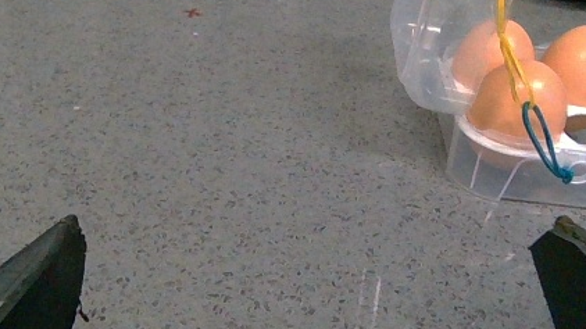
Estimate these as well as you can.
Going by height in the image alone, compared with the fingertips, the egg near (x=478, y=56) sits higher.
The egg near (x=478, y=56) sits 0.200 meters from the gripper's fingertips.
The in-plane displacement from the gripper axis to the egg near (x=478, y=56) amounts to 0.098 meters right and 0.038 meters down.
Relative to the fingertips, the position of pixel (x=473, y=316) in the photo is lower.
